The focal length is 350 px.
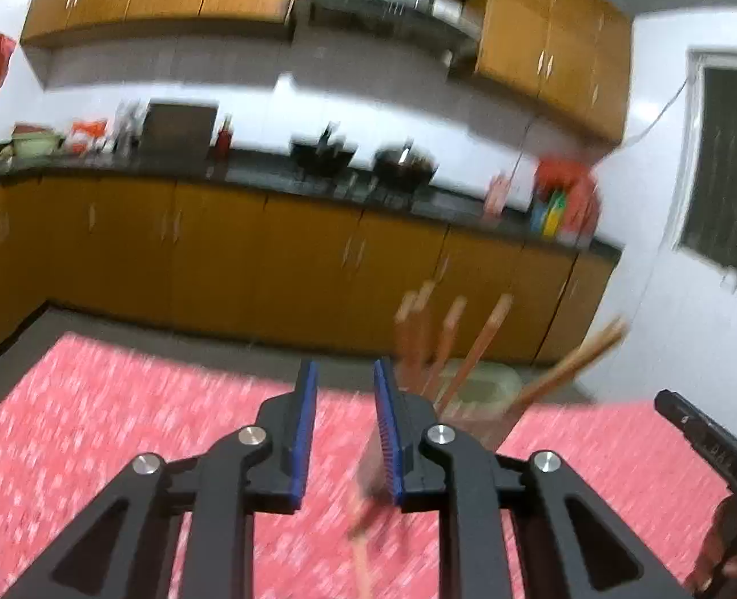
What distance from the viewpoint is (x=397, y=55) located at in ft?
5.20

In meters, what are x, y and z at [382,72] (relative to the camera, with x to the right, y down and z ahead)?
(0.093, -1.224, 1.615)

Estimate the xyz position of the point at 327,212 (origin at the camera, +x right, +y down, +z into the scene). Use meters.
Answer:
(-0.157, -0.342, 1.340)

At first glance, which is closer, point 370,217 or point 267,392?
point 267,392

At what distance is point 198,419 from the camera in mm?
363

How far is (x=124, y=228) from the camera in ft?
3.92

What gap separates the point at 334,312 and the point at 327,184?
55.6 centimetres

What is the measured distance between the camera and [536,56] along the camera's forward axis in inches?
52.94

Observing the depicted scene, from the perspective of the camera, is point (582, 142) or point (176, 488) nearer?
point (176, 488)

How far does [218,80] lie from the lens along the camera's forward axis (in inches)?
58.18

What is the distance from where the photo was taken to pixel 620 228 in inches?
66.64

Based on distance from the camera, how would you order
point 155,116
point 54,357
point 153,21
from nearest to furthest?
1. point 54,357
2. point 153,21
3. point 155,116

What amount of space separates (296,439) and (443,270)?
4.944 feet

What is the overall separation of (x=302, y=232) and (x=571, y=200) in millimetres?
1534

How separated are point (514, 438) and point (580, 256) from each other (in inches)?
61.21

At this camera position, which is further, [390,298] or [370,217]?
[390,298]

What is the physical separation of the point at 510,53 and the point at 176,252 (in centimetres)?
183.1

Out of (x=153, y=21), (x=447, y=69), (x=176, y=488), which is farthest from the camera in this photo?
(x=447, y=69)

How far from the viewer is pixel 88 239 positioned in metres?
1.17

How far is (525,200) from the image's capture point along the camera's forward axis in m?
2.06

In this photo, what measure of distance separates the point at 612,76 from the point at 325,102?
1.78 meters

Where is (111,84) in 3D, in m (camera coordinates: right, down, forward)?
(-1.460, -1.230, 1.321)

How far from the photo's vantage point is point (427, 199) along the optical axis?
170.9 centimetres
